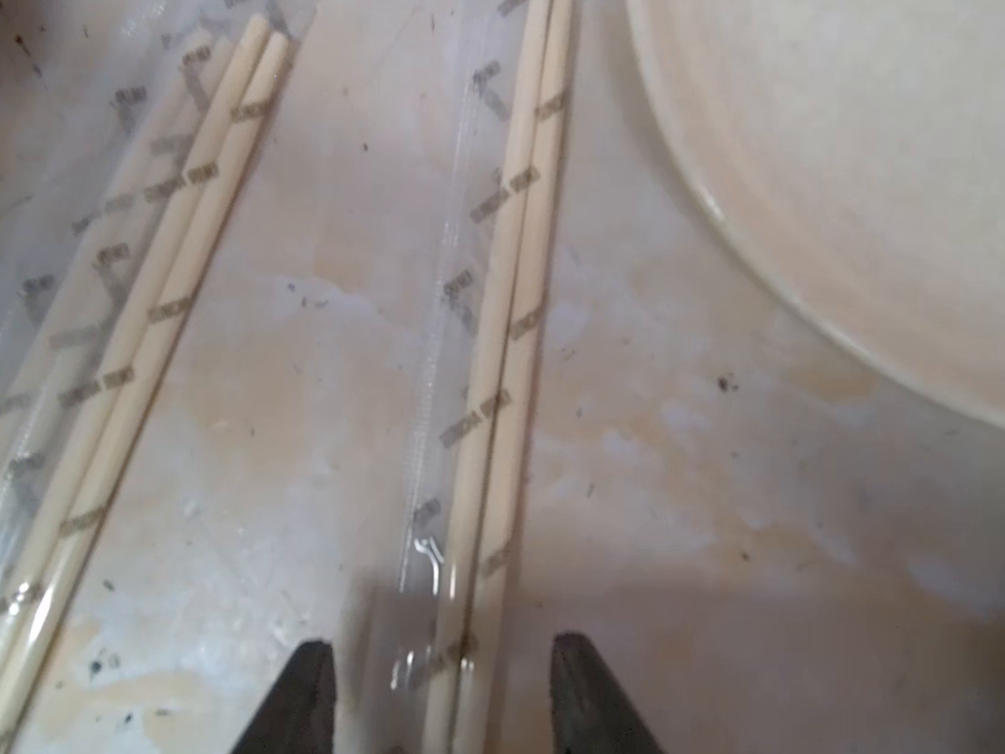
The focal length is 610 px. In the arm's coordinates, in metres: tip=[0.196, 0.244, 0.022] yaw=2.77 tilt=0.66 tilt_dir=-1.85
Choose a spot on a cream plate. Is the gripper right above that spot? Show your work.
Cream plate: at (927, 185)
Spot straight below the gripper: (444, 668)
Error right in the picture ≈ 0.088 m
Error up in the picture ≈ 0.080 m
Picture right, in the arm's axes = (cos(yaw), sin(yaw)) = (cos(2.77), sin(2.77)) = (-0.932, 0.363)
Picture up, in the arm's axes = (-sin(yaw), cos(yaw)) = (-0.363, -0.932)
Move = error right * picture right + error up * picture up = 0.088 * (-0.932, 0.363) + 0.080 * (-0.363, -0.932) = (-0.111, -0.043) m
New position = tip + move = (0.196, 0.244) + (-0.111, -0.043) = (0.085, 0.201) m
Length of the move = sqrt((-0.111)^2 + (-0.043)^2) = 0.119 m
Lined up (within 0.02 m)? 0.119 >= 0.02, so no
